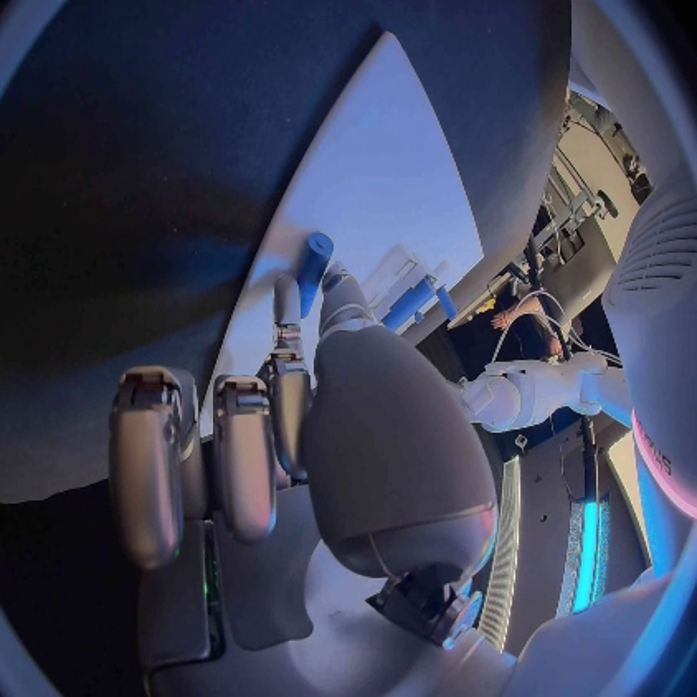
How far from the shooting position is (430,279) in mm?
209

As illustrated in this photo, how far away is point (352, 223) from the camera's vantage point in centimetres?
12.2

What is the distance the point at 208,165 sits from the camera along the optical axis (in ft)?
0.194

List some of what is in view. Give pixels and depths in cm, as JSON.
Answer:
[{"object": "small blue peg", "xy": [314, 261], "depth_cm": 11.3}]

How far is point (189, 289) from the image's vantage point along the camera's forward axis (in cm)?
9.4

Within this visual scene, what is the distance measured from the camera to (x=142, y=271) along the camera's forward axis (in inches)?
2.72

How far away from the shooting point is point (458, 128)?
0.329 feet

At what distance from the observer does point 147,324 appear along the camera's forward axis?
0.296 feet

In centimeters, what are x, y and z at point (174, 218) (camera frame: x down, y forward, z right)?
(-4.2, 6.4, -6.7)

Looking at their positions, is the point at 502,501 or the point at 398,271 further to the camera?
the point at 502,501

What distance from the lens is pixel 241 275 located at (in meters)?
0.110

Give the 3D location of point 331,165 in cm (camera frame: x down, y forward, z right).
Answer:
(-6.4, 8.5, -0.6)

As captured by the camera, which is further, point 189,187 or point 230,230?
point 230,230

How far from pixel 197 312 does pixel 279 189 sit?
75mm

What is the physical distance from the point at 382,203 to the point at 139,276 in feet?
0.433

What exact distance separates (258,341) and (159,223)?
11.0 cm

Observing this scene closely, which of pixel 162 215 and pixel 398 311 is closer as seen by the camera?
pixel 162 215

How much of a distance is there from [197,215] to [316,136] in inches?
2.15
